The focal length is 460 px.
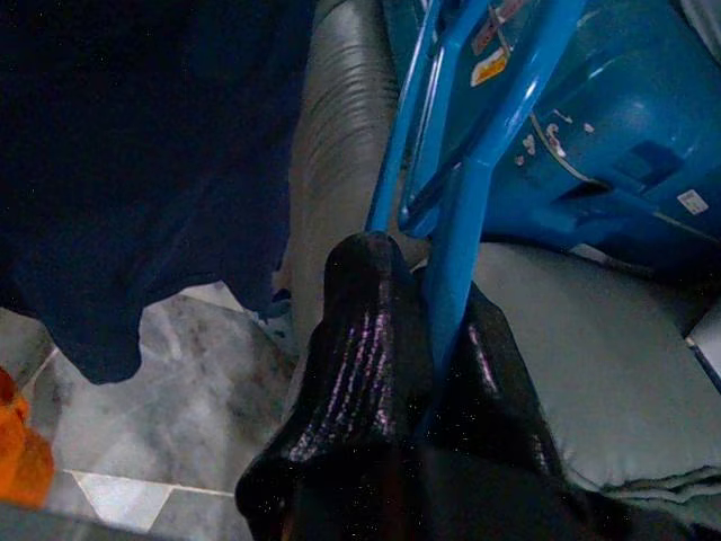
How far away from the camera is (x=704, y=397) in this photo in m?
0.421

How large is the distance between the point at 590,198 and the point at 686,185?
0.073m

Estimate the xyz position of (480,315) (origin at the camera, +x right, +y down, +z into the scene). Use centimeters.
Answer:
(1.9, 0.8, 7.3)

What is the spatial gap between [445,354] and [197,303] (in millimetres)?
853

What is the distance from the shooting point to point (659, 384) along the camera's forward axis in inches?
16.08

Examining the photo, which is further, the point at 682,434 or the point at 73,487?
the point at 73,487

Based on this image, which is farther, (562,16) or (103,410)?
(103,410)

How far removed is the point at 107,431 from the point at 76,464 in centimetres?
5.7

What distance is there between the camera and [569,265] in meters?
0.445

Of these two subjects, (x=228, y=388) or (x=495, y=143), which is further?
(x=228, y=388)

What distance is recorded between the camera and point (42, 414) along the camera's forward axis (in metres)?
0.676

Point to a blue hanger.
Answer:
(464, 215)

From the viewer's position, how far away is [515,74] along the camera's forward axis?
0.073 metres

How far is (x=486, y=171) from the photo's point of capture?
0.256 feet

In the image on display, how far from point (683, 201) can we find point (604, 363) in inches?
5.92

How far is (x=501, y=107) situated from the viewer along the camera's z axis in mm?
74

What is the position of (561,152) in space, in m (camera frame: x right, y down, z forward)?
(0.154, -0.086, 0.350)

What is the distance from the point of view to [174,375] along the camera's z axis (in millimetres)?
777
